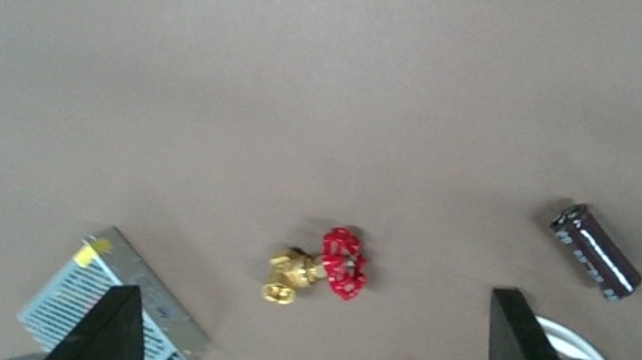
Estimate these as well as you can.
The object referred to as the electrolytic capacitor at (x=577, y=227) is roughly 2.6 inches long.
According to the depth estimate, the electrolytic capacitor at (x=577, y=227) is 15.5 inches from the camera.
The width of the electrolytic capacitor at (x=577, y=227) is 1.0 inches.
